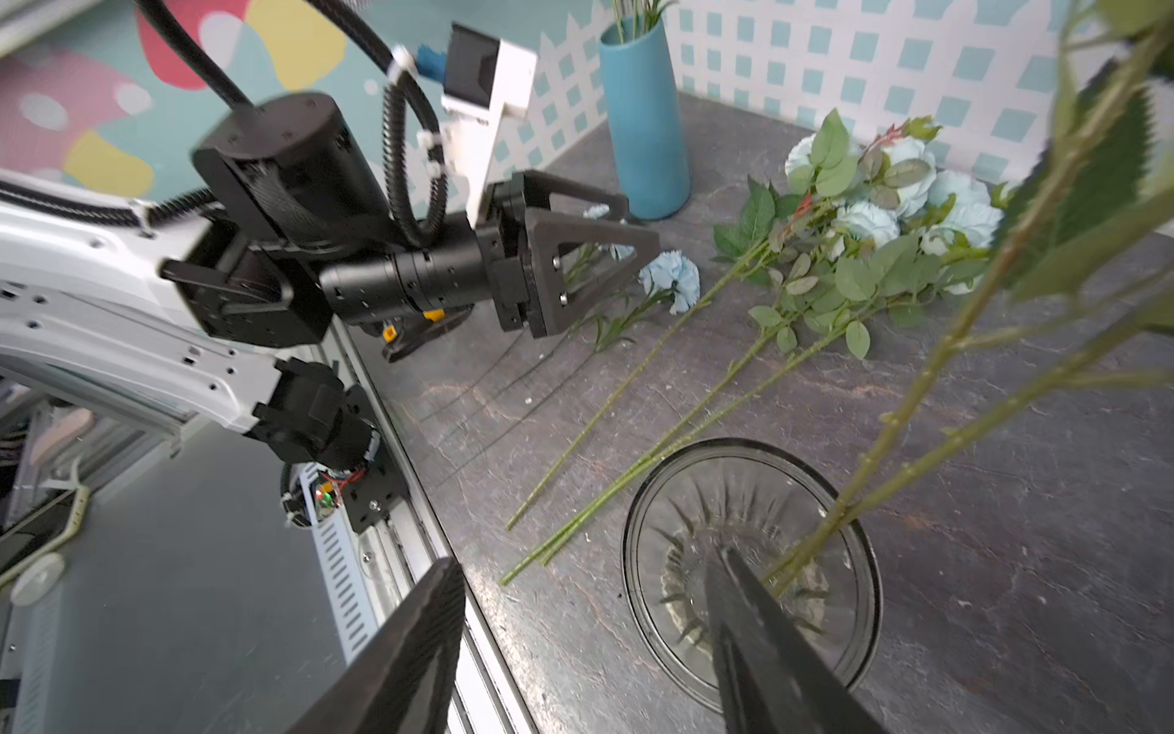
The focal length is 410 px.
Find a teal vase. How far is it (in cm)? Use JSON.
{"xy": [638, 62], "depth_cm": 44.3}
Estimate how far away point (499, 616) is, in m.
0.39
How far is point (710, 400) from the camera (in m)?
0.44
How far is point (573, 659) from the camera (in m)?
0.35
